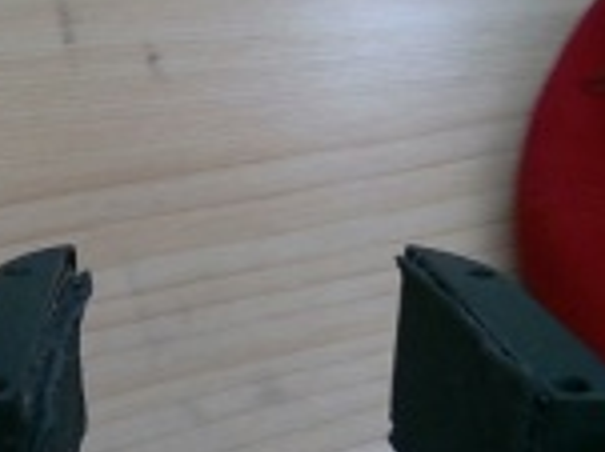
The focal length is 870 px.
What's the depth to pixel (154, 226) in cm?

19.4 cm

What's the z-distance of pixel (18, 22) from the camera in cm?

22.9 cm

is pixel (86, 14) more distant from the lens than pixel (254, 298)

Yes

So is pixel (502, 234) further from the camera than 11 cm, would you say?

Yes

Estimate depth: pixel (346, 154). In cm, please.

22.1 cm

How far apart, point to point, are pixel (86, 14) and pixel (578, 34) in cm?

12.6 cm

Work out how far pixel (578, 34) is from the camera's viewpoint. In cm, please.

22.8 cm

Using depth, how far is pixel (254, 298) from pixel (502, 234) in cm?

6.4 cm

